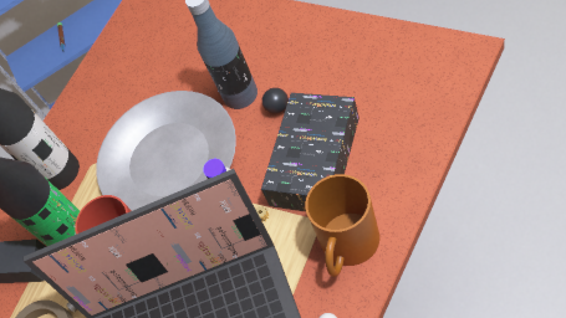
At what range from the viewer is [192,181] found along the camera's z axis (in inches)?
43.39

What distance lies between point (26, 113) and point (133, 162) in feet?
0.65

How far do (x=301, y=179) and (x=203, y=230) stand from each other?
0.539 ft

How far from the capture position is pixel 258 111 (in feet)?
3.78

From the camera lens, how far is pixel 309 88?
1.15 meters

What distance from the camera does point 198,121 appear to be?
115.7cm

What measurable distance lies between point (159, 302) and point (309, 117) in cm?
35.2

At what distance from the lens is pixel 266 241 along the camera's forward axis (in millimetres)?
991

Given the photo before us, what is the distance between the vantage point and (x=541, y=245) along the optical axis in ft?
6.07

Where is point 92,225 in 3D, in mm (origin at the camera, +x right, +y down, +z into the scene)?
(-286, 99, 1021)

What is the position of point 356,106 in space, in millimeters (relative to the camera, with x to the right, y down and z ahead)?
(108, -78, 1071)

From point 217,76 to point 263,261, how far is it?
301 millimetres

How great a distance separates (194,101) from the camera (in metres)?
1.17

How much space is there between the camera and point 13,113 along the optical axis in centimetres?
100.7

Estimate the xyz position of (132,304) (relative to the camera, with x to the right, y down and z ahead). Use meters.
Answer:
(-0.223, 0.216, 1.004)

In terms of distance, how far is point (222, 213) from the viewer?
91.4 centimetres
